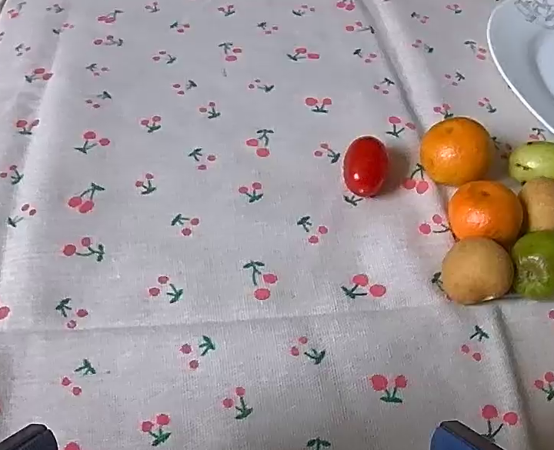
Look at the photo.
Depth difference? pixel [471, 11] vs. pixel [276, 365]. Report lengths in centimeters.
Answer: Looks like 15.9 cm.
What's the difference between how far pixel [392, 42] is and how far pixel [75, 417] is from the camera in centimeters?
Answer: Looks like 14.8 cm.
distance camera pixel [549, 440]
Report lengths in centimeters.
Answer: Roughly 19.1 cm.
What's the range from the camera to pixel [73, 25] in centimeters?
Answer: It's roughly 34.1 cm from the lens.
